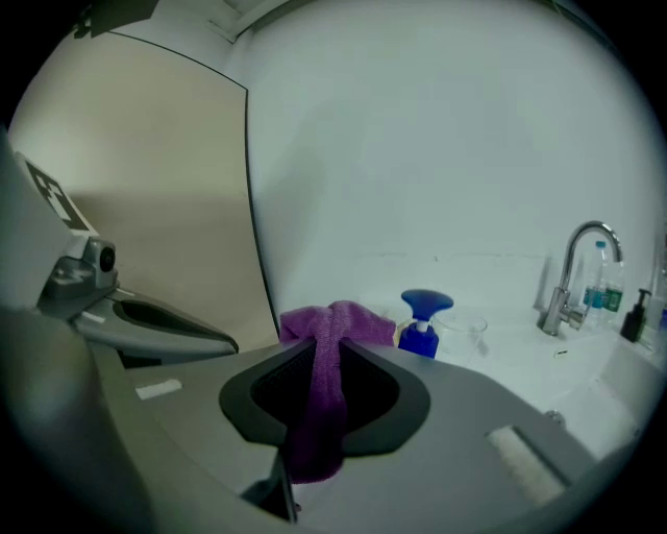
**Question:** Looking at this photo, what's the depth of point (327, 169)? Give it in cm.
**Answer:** around 39 centimetres

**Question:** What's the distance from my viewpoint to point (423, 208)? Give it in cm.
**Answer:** around 32 centimetres

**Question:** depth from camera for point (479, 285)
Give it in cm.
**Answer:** around 28 centimetres

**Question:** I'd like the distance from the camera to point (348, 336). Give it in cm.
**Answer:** around 11 centimetres

